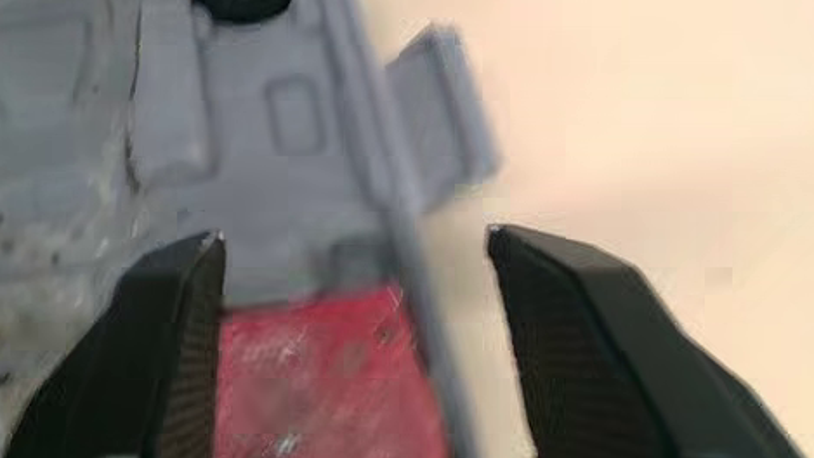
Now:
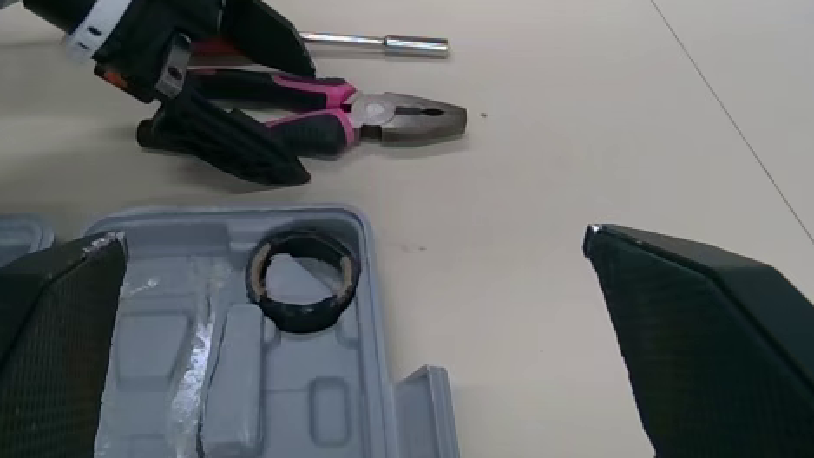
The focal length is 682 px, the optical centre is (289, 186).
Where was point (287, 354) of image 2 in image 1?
[229, 51]
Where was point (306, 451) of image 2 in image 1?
[276, 165]
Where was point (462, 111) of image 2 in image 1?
out of view
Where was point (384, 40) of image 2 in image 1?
out of view
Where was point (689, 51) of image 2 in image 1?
out of view
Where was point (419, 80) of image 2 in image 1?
out of view
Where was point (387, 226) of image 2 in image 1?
out of view
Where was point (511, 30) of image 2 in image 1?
out of view
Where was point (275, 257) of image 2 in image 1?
out of view
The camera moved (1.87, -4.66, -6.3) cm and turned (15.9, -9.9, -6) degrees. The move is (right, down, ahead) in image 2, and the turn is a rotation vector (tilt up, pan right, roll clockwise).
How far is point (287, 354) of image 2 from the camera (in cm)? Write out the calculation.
Same point in image 1: (229, 51)
Lens distortion: small
Without the rotation = (229, 51) rotated by (-15.9, 9.9, 6) degrees = (352, 243)
Parallax in y = 243 - 354 = -111 px
Pixels from centre = 243 - 186 = 57 px
Depth = (focal length * move down - pixels from centre * move ahead) / parallax = (682 * (-4.66) - 57 * (-6.3)) / (-111) = (-3178.12 - (-359.1)) / (-111) = -2819.02 / (-111) = 25.4 cm
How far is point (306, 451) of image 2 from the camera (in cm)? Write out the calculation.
Same point in image 1: (276, 165)
Lens distortion: small
Without the rotation = (276, 165) rotated by (-15.9, 9.9, 6) degrees = (389, 364)
Parallax in y = 364 - 451 = -87 px
Pixels from centre = 364 - 186 = 178 px
Depth = (focal length * move down - pixels from centre * move ahead) / parallax = (682 * (-4.66) - 178 * (-6.3)) / (-87) = (-3178.12 - (-1121.4)) / (-87) = -2056.72 / (-87) = 23.6 cm
